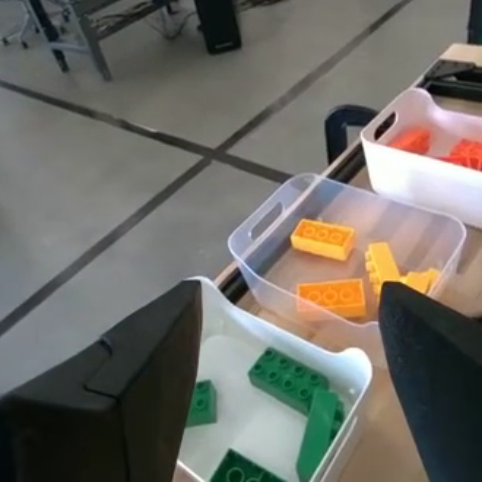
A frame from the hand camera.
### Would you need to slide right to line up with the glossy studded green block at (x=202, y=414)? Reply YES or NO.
NO

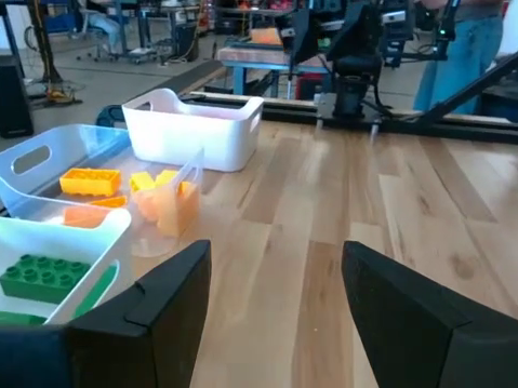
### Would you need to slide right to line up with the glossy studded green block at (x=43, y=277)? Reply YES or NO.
NO

